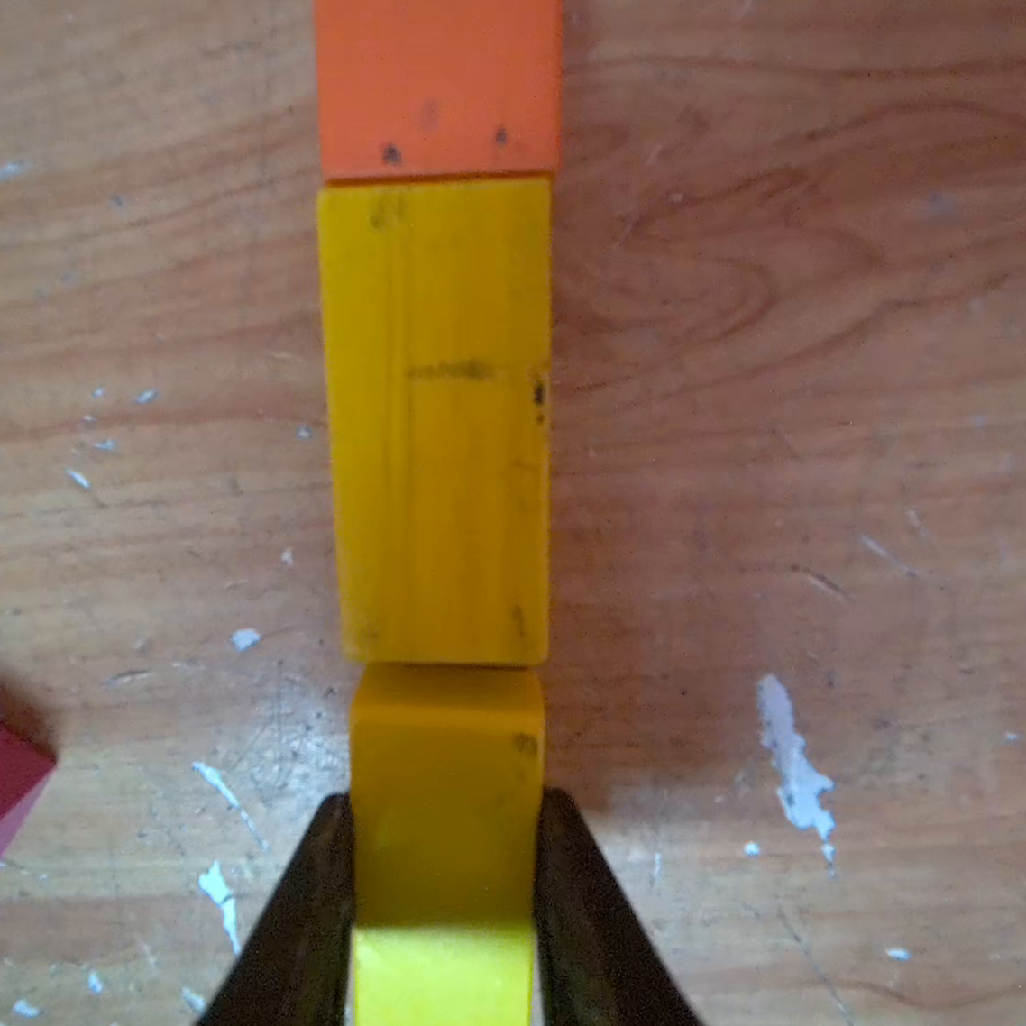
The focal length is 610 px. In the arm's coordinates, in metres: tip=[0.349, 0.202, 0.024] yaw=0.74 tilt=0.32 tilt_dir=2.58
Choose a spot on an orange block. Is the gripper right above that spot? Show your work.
Orange block: at (440, 30)
Where the gripper would land: (452, 826)
Offset right in the picture ≈ -0.001 m
Offset up in the picture ≈ 0.101 m
Picture right, in the arm's axes = (cos(yaw), sin(yaw)) = (cos(0.74), sin(0.74)) = (0.738, 0.674)
Picture up, in the arm's axes = (-sin(yaw), cos(yaw)) = (-0.674, 0.738)
Move = offset right · picture right + offset up · picture up = -0.001 · (0.738, 0.674) + 0.101 · (-0.674, 0.738) = (-0.069, 0.074) m
Goal = tip + move = (0.349, 0.202) + (-0.069, 0.074) = (0.280, 0.276) m
Distance to move = √((-0.069)² + 0.074²) = 0.101 m
Lined up (within 0.02 m)? 0.101 ≥ 0.02, so no
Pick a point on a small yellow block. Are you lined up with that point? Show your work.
Small yellow block: at (445, 725)
Where the gripper would land: (452, 826)
Offset right in the picture ≈ 0.000 m
Offset up in the picture ≈ 0.022 m
Picture right, in the arm's axes = (cos(yaw), sin(yaw)) = (cos(0.74), sin(0.74)) = (0.738, 0.674)
Picture up, in the arm's axes = (-sin(yaw), cos(yaw)) = (-0.674, 0.738)
Move = offset right · picture right + offset up · picture up = 0.000 · (0.738, 0.674) + 0.022 · (-0.674, 0.738) = (-0.015, 0.016) m
Goal = tip + move = (0.349, 0.202) + (-0.015, 0.016) = (0.334, 0.218) m
Distance to move = √((-0.015)² + 0.016²) = 0.022 m
Lined up (within 0.02 m)? 0.022 ≥ 0.02, so no
